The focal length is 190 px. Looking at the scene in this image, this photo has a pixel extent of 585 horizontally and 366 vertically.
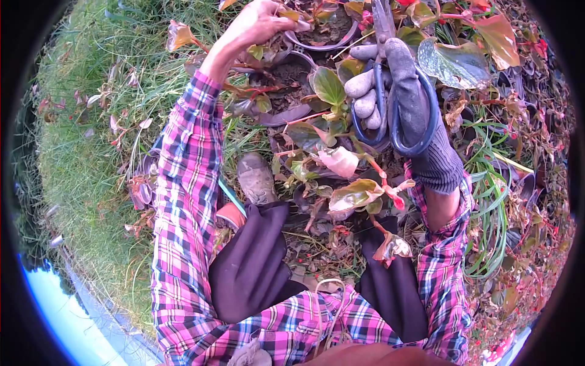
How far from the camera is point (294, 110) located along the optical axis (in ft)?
1.075

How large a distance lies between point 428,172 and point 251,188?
398 mm

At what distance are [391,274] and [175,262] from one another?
0.926ft

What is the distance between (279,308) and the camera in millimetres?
169

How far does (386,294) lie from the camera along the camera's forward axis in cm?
19.5

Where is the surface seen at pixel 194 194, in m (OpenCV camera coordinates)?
(-0.127, 0.023, 0.212)

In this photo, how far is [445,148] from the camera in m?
0.137

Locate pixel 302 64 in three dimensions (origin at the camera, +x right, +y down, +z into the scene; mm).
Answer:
(13, -218, 320)

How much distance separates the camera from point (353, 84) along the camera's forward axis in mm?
161

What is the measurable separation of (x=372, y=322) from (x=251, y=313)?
0.135 meters

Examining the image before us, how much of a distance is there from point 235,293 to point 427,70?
0.300 metres

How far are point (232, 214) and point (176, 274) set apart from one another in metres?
0.356

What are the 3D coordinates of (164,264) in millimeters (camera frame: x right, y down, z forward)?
(-138, 92, 145)

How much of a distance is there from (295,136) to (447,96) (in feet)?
0.974

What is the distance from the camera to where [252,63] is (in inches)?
8.94

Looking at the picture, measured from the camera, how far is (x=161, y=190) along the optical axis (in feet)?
0.654

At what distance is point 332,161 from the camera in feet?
0.587

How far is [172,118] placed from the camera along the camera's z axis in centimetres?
18.7
